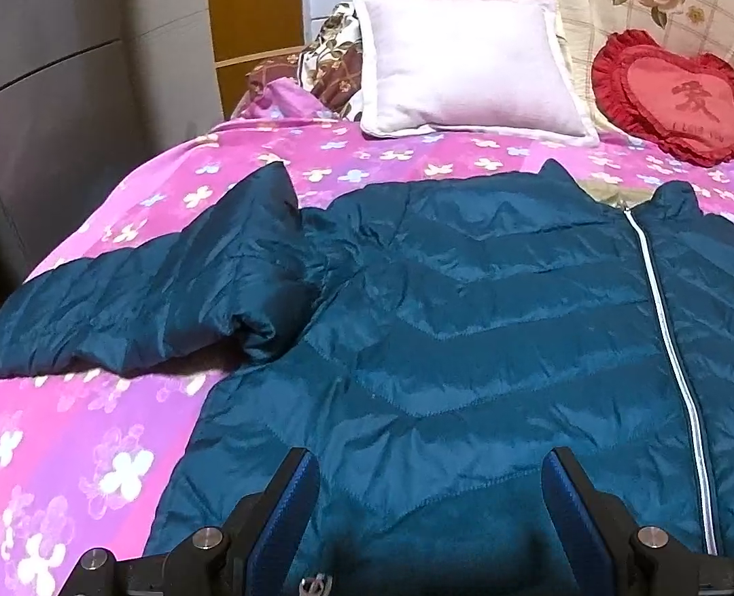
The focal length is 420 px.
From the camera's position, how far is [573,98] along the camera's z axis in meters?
0.64

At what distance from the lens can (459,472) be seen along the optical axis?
17.0 centimetres

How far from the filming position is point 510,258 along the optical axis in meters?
0.30

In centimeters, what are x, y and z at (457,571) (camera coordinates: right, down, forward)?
(3.2, 10.5, 13.4)

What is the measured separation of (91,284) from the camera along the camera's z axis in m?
0.34

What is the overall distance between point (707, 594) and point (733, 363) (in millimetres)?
235

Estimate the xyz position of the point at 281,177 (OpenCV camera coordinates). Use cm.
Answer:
(-7.3, -10.1, 33.7)

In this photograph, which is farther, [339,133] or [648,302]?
[339,133]

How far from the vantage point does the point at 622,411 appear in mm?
181

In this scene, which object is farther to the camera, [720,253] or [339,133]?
[339,133]

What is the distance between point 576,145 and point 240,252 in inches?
23.92

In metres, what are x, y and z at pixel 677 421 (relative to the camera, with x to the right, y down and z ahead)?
(0.166, 0.064, 0.173)

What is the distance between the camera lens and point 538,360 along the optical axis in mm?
220

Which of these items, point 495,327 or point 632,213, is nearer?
point 495,327

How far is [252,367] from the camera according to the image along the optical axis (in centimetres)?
22.9

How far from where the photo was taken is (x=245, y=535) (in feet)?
0.25

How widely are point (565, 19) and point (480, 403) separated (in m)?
0.92

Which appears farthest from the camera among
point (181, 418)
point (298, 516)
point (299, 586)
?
point (181, 418)

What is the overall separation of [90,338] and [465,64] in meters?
0.67

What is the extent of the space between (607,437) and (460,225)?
0.711 ft

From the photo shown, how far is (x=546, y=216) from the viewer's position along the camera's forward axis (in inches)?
13.18

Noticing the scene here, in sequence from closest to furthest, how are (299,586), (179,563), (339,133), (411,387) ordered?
1. (179,563)
2. (299,586)
3. (411,387)
4. (339,133)

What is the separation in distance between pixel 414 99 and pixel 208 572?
2.269 ft
